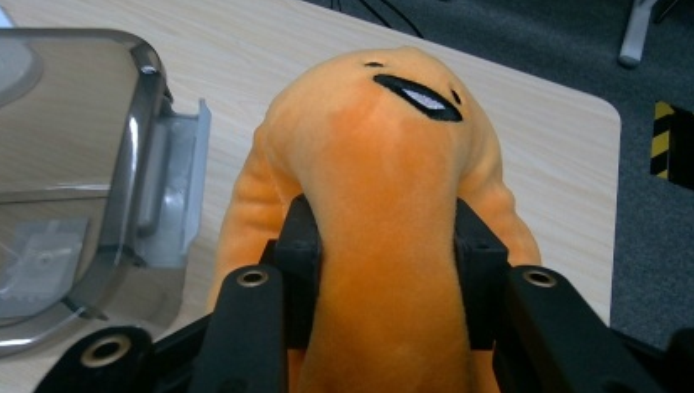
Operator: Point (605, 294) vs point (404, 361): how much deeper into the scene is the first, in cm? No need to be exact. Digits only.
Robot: 21
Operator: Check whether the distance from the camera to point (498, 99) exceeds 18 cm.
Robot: yep
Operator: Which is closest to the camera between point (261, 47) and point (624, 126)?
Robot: point (261, 47)
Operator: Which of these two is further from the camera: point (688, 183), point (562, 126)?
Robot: point (688, 183)
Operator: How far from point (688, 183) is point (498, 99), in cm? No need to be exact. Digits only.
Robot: 113
